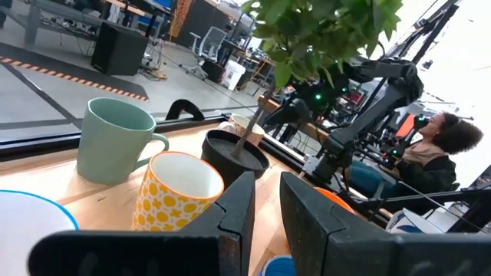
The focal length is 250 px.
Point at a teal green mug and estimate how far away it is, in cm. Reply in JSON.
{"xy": [121, 142], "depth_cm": 31.8}
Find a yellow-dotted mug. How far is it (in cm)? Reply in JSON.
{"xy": [169, 214], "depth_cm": 24.3}
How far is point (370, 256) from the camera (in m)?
0.04
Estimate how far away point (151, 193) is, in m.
0.24
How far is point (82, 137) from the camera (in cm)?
32.2
